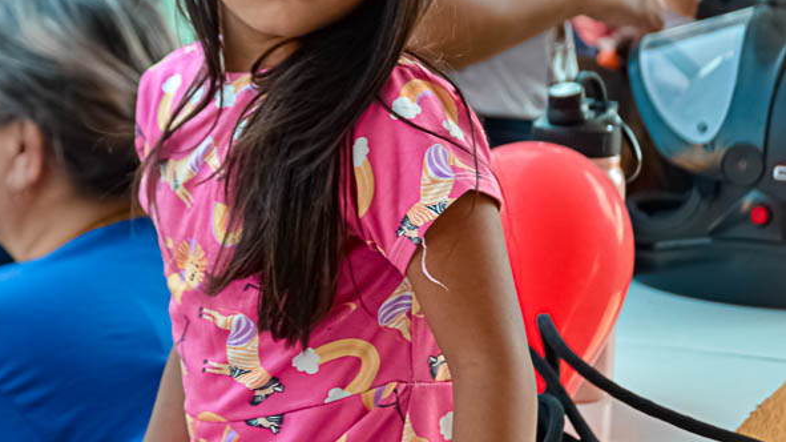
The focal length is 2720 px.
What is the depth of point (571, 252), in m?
1.915
